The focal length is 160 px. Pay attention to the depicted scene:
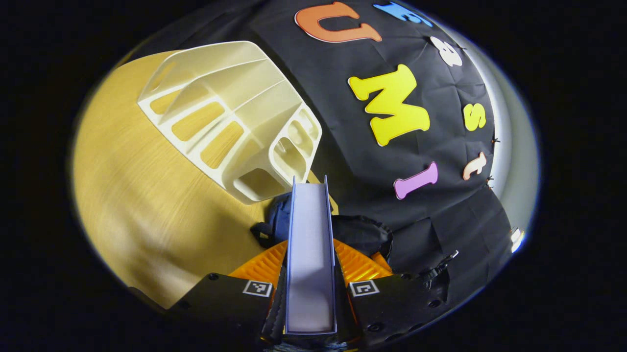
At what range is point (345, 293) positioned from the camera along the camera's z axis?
0.062 metres

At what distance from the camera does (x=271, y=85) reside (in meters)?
0.294

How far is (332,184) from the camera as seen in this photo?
0.774 meters

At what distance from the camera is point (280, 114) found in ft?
1.157

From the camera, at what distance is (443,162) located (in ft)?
1.925

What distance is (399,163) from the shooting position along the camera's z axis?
63.3 centimetres

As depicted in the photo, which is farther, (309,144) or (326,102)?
(326,102)

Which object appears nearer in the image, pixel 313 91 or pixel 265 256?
pixel 265 256

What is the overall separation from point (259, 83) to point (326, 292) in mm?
425

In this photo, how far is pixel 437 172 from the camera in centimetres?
61.2

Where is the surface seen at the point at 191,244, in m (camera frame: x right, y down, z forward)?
(-0.185, 0.115, 0.160)

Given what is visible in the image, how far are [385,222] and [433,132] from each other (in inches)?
23.08

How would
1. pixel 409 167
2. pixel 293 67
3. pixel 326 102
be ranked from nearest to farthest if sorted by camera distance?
pixel 293 67 → pixel 326 102 → pixel 409 167

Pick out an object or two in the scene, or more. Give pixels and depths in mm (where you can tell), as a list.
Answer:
- thin book [310,225]: 125 mm
- white bookshelf [230,117]: 340 mm
- dark schoolbag [365,234]

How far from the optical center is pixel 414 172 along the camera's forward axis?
0.639 meters

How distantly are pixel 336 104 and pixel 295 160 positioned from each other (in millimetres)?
362

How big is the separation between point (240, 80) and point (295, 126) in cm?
20.1

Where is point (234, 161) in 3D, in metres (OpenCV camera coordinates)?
(-0.171, -0.043, 0.306)
